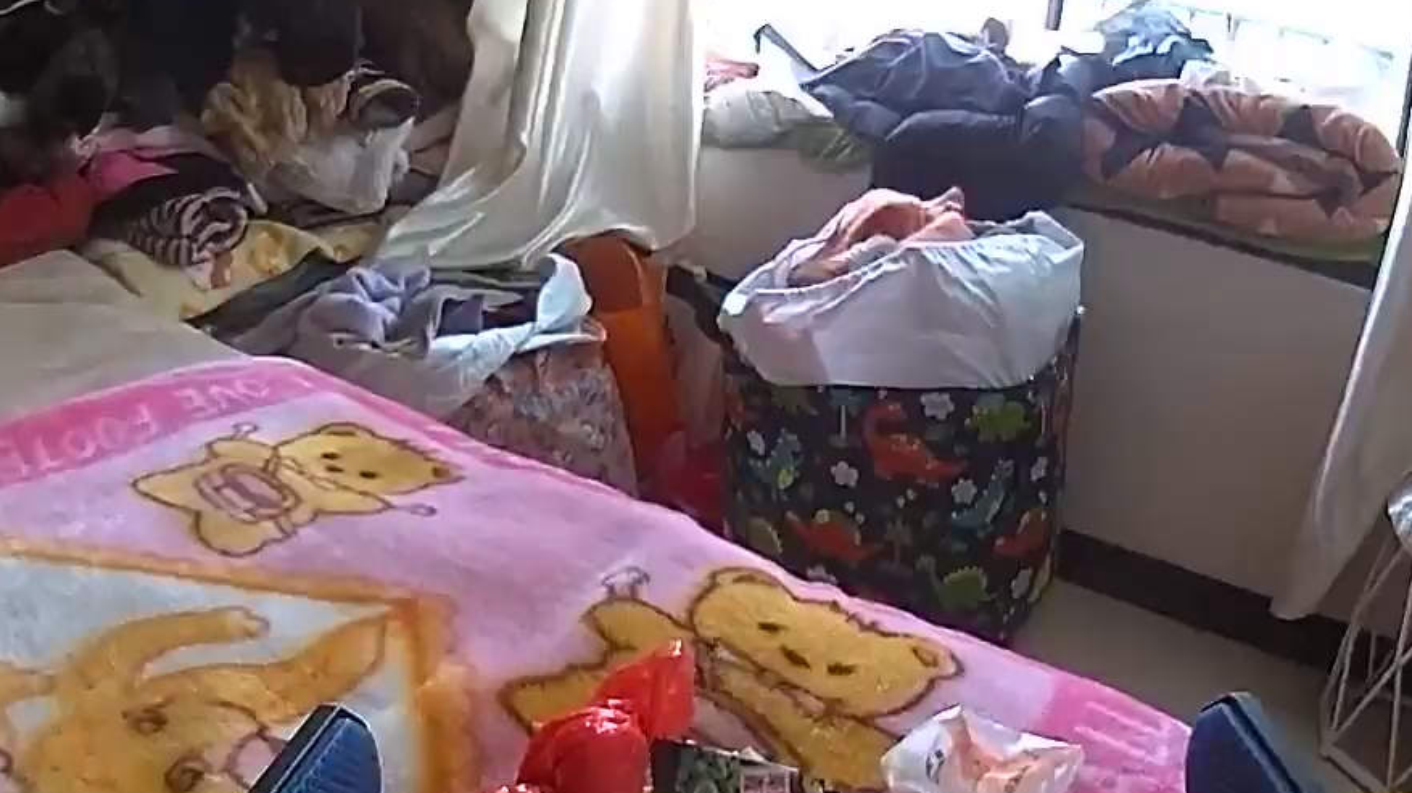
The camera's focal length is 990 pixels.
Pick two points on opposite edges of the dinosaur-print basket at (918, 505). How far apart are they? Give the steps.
Physical size ≈ 50.2 cm
Edge pixels: (726, 481), (1062, 478)
Size in pixels = √((1062 − 726)² + (481 − 478)²) = 336 px
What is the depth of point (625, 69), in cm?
178.6
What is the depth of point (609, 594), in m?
0.52
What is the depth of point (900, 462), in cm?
130.9
